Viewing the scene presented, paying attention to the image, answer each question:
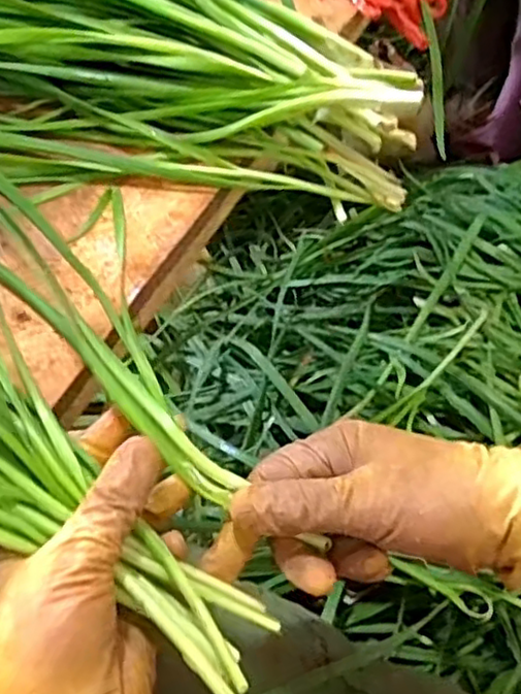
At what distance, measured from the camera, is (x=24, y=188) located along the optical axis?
14.26 inches

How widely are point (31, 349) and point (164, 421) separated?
0.08 meters

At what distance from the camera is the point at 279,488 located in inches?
11.47

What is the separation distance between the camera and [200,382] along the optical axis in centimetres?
66.5

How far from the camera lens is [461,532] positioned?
274 millimetres

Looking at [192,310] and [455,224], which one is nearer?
[455,224]

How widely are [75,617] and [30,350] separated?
0.14m

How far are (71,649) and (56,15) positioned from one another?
0.32 meters

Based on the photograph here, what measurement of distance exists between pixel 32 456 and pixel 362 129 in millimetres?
227

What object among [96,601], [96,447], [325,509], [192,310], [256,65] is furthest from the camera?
[192,310]

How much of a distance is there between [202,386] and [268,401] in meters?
0.09

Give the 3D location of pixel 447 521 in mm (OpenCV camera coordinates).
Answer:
(75, 70, 273)

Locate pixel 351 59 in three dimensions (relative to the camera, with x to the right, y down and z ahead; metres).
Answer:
(0.050, -0.157, 0.372)

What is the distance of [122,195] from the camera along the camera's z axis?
364mm

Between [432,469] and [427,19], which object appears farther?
[427,19]

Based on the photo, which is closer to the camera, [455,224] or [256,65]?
[256,65]

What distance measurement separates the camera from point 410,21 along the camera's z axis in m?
0.43

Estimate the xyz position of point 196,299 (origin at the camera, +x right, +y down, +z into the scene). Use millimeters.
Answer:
(-69, -51, 739)

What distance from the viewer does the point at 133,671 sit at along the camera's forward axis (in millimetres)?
265

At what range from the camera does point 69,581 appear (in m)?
0.25

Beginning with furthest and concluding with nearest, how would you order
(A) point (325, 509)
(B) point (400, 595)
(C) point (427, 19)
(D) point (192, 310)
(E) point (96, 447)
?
1. (D) point (192, 310)
2. (B) point (400, 595)
3. (C) point (427, 19)
4. (E) point (96, 447)
5. (A) point (325, 509)

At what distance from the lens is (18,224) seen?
1.159ft

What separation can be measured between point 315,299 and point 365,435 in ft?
1.42
